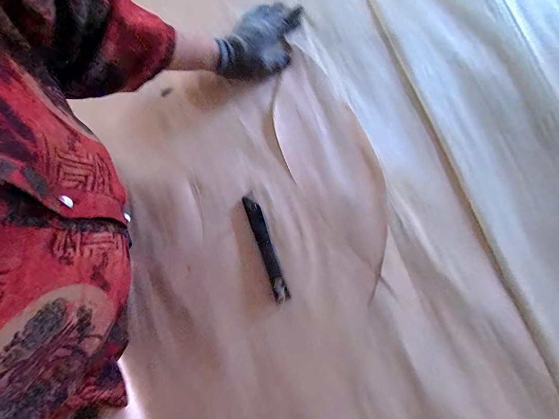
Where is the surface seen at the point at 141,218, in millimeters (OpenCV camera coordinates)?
(-209, 14, 445)

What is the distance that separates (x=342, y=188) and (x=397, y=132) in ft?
0.441

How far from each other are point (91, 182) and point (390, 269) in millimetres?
385

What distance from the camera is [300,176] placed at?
0.455 metres

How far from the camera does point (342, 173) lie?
459mm

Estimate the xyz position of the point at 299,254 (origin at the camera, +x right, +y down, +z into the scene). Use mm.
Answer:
(30, 66, 432)

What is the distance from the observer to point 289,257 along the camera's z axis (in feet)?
1.420

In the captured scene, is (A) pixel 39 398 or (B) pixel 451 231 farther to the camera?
(B) pixel 451 231

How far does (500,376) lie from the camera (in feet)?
1.322

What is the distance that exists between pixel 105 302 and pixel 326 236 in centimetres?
28.6

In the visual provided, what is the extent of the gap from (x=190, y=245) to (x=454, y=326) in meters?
0.398

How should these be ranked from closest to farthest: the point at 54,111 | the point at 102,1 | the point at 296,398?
the point at 54,111, the point at 102,1, the point at 296,398

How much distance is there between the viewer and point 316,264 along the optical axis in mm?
427

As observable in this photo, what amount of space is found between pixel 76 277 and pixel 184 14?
0.649 m

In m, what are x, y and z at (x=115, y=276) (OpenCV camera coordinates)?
(-0.152, 0.062, 0.274)

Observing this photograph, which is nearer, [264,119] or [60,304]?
[60,304]

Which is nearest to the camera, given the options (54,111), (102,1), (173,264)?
(54,111)

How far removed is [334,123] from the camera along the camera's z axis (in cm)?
47.4

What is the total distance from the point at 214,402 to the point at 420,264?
349 mm

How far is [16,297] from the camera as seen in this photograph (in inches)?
7.45

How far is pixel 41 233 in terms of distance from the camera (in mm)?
212

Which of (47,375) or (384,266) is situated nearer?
(47,375)

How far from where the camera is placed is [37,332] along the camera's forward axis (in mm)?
202
